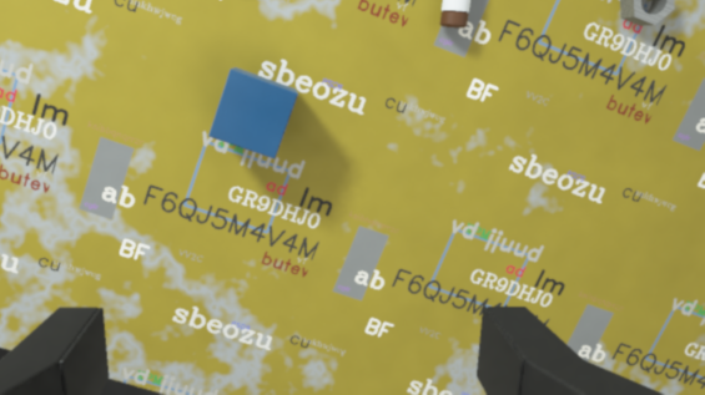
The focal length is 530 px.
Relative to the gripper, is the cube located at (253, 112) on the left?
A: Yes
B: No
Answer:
A
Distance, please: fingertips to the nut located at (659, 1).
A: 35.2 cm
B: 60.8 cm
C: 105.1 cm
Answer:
A
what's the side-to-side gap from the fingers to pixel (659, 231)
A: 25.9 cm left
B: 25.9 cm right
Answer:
B
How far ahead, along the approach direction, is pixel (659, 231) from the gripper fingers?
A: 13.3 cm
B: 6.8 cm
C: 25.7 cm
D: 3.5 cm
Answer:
C
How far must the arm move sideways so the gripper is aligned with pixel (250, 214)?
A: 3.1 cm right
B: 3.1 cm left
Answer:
B
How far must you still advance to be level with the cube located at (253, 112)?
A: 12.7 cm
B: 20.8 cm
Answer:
B
